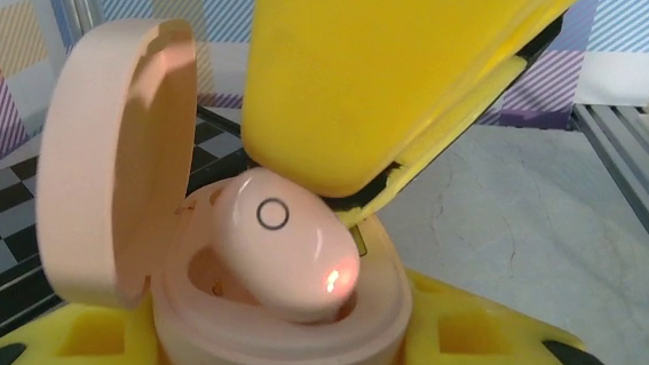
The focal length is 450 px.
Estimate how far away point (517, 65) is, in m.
0.089
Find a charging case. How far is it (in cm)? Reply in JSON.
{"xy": [228, 335], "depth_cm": 5.2}
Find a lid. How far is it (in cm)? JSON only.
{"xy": [100, 148], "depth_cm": 4.7}
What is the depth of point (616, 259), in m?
0.365
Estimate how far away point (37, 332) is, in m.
0.062
